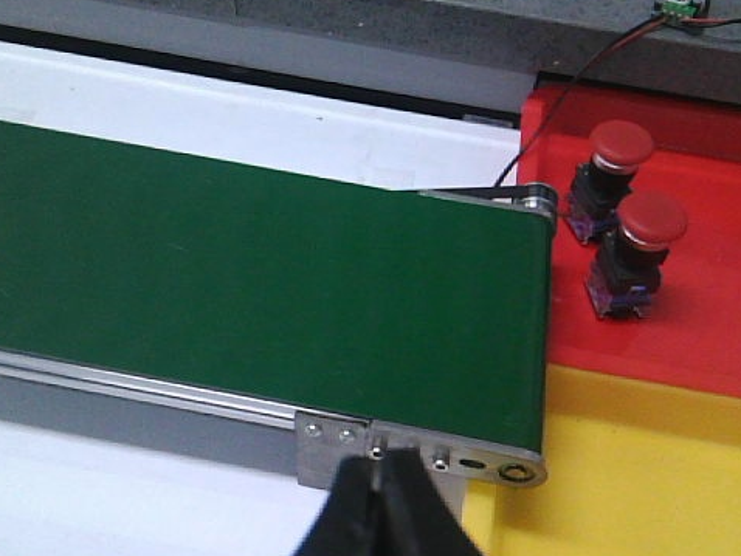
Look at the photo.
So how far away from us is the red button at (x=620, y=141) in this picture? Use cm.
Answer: 45.8
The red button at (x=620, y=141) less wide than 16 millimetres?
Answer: No.
